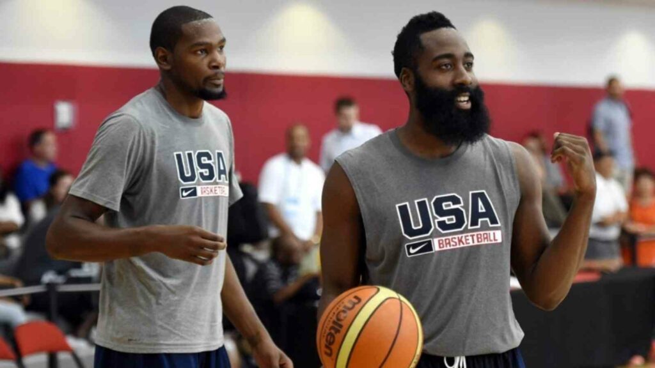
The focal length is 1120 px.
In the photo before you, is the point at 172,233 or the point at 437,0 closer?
the point at 172,233

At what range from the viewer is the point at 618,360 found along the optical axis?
8.59 m

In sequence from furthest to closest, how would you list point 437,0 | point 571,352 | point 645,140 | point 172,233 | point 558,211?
point 645,140, point 437,0, point 558,211, point 571,352, point 172,233

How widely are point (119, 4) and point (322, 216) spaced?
977 cm

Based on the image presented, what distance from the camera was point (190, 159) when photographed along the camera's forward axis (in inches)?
141

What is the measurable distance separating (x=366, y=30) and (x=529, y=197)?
463 inches

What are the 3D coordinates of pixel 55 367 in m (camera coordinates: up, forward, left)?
(-1.09, 6.66, 1.62)

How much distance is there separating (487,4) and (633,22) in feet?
12.1

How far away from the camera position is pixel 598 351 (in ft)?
27.4

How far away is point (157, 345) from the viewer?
138 inches

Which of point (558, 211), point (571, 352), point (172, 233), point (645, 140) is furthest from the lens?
point (645, 140)

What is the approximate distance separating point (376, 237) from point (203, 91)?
83 centimetres

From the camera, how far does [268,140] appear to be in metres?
13.9

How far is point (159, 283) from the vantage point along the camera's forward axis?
11.5ft

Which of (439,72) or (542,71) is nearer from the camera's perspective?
(439,72)

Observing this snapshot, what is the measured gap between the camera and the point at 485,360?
312 cm

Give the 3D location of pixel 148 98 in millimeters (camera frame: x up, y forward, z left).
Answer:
(279, 3641, 582)

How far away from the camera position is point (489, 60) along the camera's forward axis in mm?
16500

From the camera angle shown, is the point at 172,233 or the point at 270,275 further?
the point at 270,275

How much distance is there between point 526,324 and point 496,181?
4406mm

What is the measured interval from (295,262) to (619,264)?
402 centimetres

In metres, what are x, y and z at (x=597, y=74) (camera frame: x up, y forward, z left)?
(1.78, 18.20, -4.38)

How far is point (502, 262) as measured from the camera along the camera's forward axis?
10.4ft
